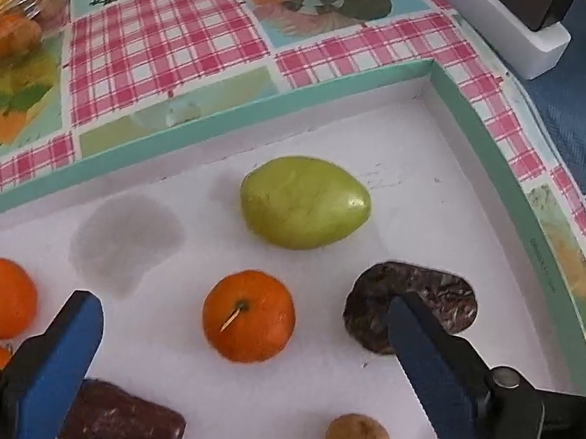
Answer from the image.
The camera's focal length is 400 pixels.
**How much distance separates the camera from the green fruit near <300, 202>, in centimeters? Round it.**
approx. 14 cm

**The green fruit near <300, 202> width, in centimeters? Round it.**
approx. 3 cm

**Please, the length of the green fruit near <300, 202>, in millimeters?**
approx. 48 mm

